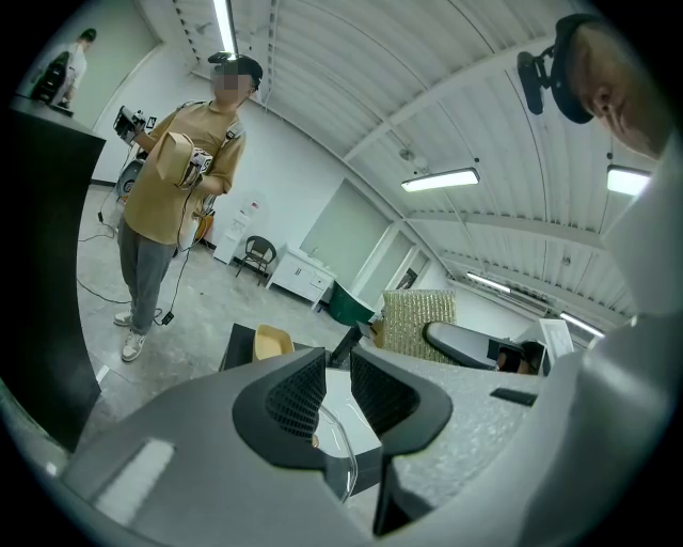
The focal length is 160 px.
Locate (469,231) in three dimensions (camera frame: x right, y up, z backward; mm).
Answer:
(2514, 719, -2567)

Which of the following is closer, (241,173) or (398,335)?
(398,335)

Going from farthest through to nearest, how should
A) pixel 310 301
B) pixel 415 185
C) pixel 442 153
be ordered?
pixel 310 301
pixel 415 185
pixel 442 153

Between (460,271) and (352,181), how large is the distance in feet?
13.49

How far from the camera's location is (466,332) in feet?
0.43

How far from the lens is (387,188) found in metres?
3.12

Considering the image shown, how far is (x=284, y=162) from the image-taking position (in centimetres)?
252.6

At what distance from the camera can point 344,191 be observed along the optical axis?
3095mm

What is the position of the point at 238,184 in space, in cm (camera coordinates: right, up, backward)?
(-173.6, 146.5, -234.9)

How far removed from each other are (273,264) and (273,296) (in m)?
0.69

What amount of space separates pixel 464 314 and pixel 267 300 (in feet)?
17.08

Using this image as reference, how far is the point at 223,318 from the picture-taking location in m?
1.37

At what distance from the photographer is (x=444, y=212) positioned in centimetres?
269.4

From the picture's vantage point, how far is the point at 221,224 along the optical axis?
2.44 meters

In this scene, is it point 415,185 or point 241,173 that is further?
point 241,173

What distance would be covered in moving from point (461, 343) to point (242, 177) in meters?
3.29

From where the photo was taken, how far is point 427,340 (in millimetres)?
150

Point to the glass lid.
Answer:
(339,454)
